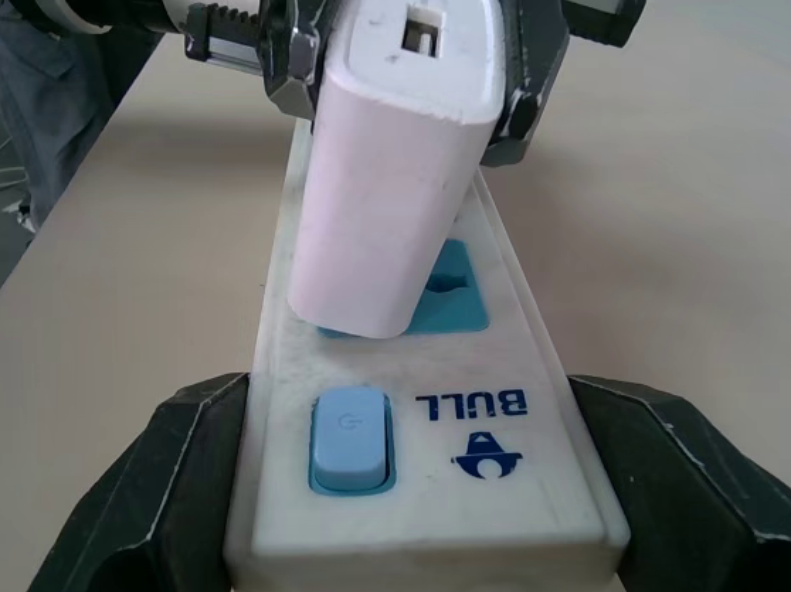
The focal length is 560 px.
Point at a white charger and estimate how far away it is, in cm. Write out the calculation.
Pixel: (401, 172)
Edge pixels: (312, 147), (472, 176)
Span in pixels = sqrt((472 - 312)^2 + (176 - 147)^2) = 163 px
Physical span ≈ 2.3 cm
Distance from the camera = focal length * physical span / span in pixels = 560 * 2.3 / 163 = 7.9 cm
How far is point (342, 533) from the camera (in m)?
0.075
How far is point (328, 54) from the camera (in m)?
0.075
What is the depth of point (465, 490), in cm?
7.9
